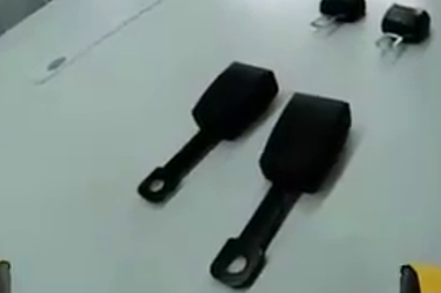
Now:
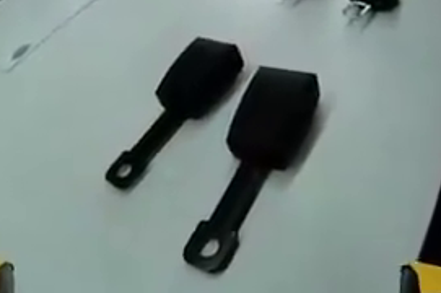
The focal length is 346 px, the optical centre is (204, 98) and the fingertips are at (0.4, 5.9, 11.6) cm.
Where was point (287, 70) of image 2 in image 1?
[320, 97]
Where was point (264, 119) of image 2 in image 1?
[296, 144]
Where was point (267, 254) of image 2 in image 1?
[294, 274]
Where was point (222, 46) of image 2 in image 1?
[258, 71]
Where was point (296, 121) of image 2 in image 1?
[327, 147]
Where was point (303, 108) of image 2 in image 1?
[335, 134]
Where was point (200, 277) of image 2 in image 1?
[226, 292]
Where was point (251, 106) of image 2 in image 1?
[284, 131]
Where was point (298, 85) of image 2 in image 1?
[331, 112]
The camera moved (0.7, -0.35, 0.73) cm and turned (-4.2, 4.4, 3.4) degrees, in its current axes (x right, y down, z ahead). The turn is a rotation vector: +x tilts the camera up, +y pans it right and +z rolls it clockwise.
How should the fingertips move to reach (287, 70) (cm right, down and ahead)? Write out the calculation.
Same point in image 1: (320, 97)
Lens distortion: small
Corrected for the turn = (320, 97) rotated by (4.2, -4.4, -3.4) degrees = (290, 66)
Shift in y = 66 - 70 = -4 px, too small to triangulate
Depth by eye ≈ 25.4 cm
Right of the camera = (x - centre x) * depth / focal length = (287 - 204) * 25.4 / 346 = 6.1 cm
Down from the camera = (y - centre y) * depth / focal length = (70 - 98) * 25.4 / 346 = -2.1 cm
Offset = (right, down, depth) - fingertips = (6.1, -2.1, 25.4) - (0.4, 5.9, 11.6) = (5.7, -8.0, 13.8) cm
Is that point where the fingertips would close? no
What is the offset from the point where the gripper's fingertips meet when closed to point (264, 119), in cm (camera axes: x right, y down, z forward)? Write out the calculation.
Same point in image 1: (296, 144)
Lens distortion: small
Corrected for the turn = (296, 144) rotated by (4.2, -4.4, -3.4) degrees = (269, 113)
Shift in y = 113 - 119 = -6 px, too small to triangulate
Depth by eye ≈ 23.1 cm
Right of the camera = (x - centre x) * depth / focal length = (264 - 204) * 23.1 / 346 = 4.0 cm
Down from the camera = (y - centre y) * depth / focal length = (119 - 98) * 23.1 / 346 = 1.4 cm
Offset = (right, down, depth) - fingertips = (4.0, 1.4, 23.1) - (0.4, 5.9, 11.6) = (3.6, -4.5, 11.5) cm
Is that point where the fingertips would close? no
